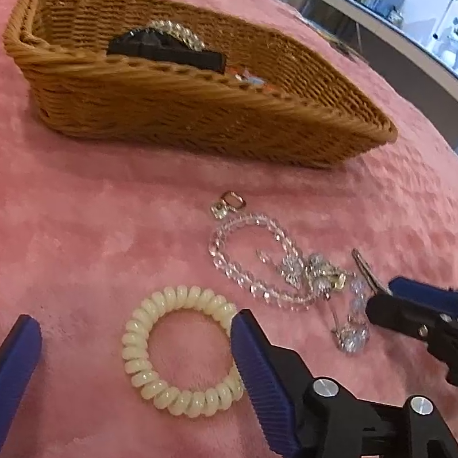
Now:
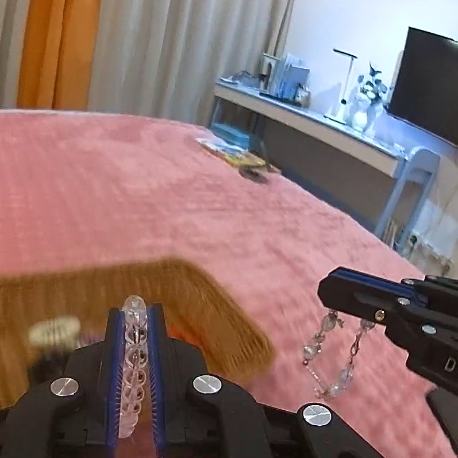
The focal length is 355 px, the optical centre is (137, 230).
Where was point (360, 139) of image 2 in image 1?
[448, 69]
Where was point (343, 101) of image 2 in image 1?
[435, 36]
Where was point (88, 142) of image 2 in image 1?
out of view
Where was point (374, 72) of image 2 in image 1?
out of view
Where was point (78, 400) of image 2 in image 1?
on the gripper
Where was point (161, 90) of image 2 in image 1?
out of view
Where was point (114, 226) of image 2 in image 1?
hidden
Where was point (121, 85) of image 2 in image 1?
out of view
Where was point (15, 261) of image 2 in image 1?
hidden
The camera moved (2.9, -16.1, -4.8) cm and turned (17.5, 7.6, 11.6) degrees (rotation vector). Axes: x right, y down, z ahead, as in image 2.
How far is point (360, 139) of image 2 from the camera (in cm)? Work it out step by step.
In image 1: (448, 69)
Lens distortion: too large to triangulate
Depth ~ 128.4 cm
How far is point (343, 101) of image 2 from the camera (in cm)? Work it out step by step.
In image 1: (435, 36)
Lens distortion: too large to triangulate
Depth ~ 178.9 cm
